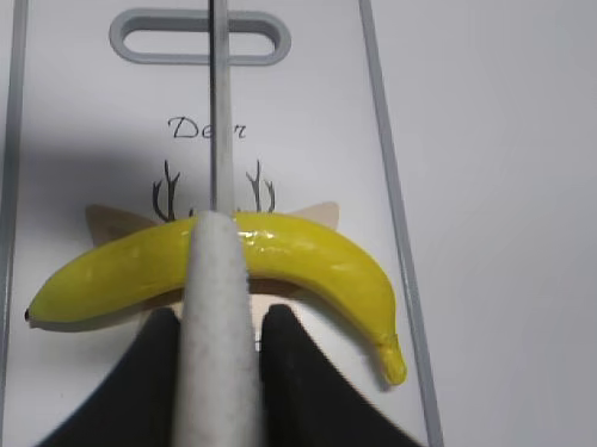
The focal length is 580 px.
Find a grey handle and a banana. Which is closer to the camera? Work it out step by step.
Grey handle: pixel (217, 366), depth ≈ 9.9 cm
Banana: pixel (311, 250), depth ≈ 27.8 cm
Depths: 9.9 < 27.8
Answer: grey handle
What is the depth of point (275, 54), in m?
0.35
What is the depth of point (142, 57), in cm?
34.3
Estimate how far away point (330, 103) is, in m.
0.34
